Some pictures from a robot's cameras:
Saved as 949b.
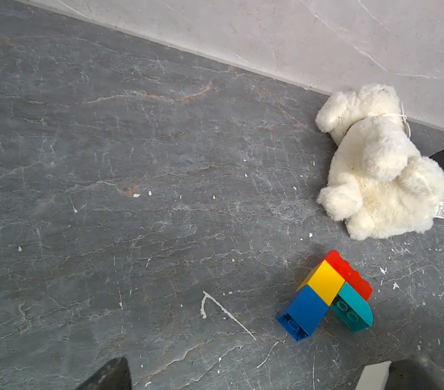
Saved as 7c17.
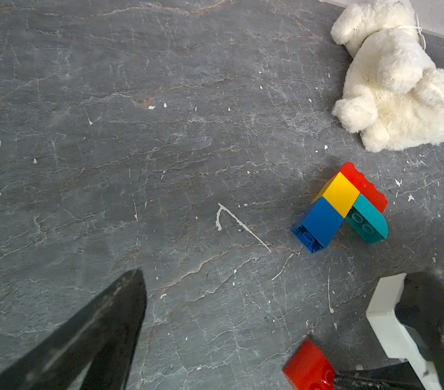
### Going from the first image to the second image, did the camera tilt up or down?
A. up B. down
B

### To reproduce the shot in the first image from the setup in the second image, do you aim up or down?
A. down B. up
B

